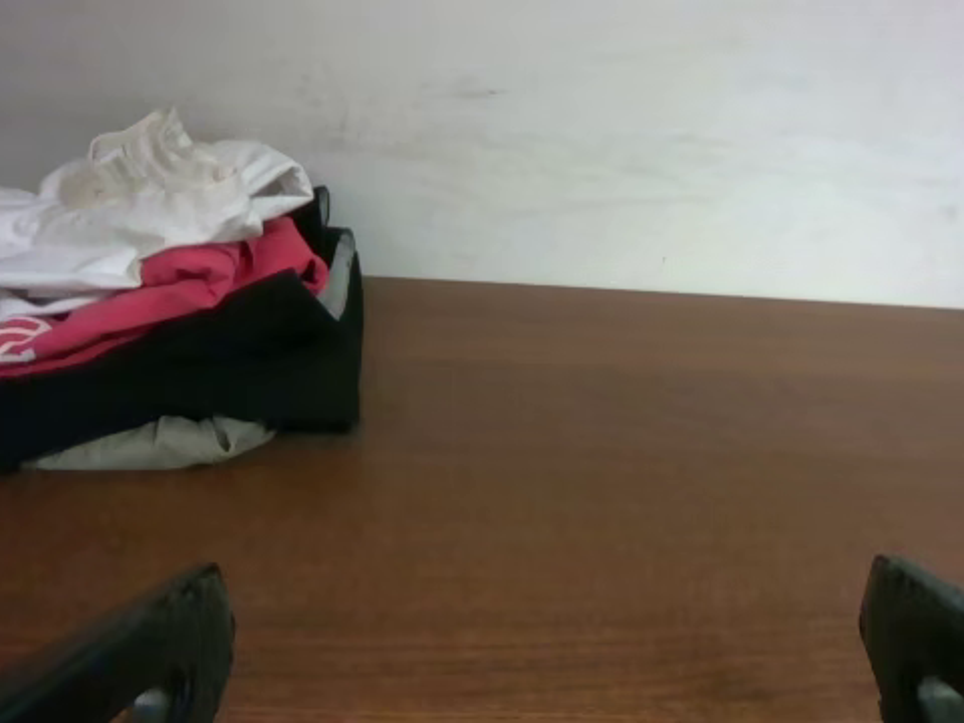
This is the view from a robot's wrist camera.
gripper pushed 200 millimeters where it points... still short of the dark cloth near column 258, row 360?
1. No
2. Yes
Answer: 2
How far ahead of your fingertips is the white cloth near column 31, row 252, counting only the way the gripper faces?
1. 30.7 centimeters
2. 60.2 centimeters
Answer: 1
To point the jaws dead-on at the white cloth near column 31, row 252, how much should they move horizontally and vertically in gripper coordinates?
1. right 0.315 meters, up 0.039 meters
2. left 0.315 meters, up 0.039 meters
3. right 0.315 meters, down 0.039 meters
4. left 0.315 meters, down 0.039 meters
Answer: 4
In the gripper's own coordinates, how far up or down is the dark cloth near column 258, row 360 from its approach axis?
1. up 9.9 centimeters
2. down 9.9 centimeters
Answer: 2
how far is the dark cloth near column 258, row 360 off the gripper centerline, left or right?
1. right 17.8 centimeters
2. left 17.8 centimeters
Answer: 2
